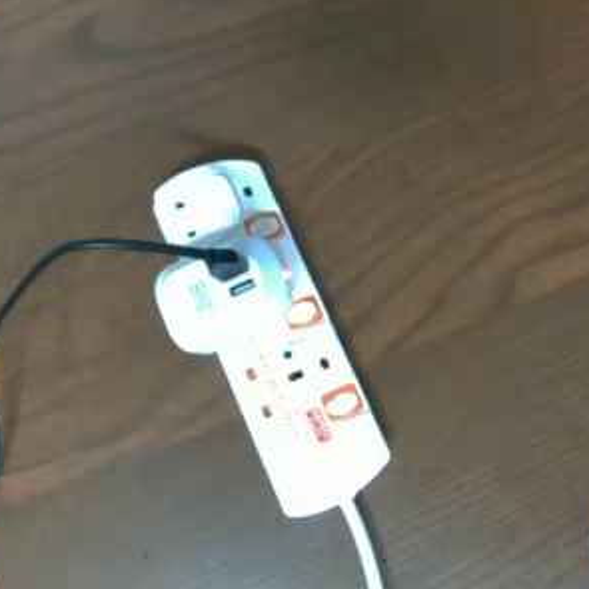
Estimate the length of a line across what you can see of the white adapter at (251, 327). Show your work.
Physical span ~ 20.5 cm
Opposite edges: (181, 175), (334, 507)
Span in the image = sqrt((334 - 181)**2 + (507 - 175)**2) = 366 px
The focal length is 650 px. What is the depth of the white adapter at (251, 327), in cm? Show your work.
Depth = focal length * physical span / span in the image = 650 * 20.5 / 366 = 36.4 cm
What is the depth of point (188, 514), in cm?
38.0
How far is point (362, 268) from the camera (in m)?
0.39
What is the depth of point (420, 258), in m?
0.39
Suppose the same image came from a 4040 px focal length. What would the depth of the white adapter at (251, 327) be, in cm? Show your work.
Depth = focal length * physical span / span in the image = 4040 * 20.5 / 366 = 226.3 cm
